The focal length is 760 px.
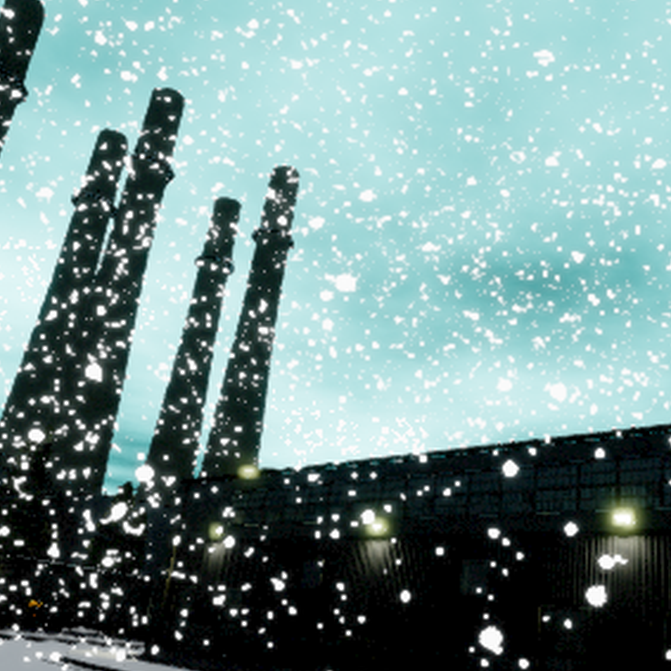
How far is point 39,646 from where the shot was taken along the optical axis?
42628 millimetres

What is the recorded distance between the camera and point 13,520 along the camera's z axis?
65.9m

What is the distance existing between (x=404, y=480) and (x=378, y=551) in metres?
2.54

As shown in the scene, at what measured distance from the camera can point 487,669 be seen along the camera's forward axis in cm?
2046

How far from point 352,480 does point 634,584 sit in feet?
37.7

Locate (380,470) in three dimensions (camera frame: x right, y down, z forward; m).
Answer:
(1.75, 4.96, 26.51)

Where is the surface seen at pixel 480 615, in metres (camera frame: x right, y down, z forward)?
(4.30, 8.26, 21.28)

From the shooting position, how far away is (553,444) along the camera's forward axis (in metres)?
21.6

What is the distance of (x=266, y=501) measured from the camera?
3092cm

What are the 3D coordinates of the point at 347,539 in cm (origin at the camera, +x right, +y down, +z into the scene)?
(57, 738, 2647)

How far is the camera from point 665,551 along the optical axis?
17987 mm

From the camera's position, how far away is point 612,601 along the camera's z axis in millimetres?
18514

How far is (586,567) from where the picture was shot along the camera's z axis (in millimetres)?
19370

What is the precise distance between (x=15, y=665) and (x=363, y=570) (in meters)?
12.3

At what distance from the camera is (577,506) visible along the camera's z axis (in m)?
20.4
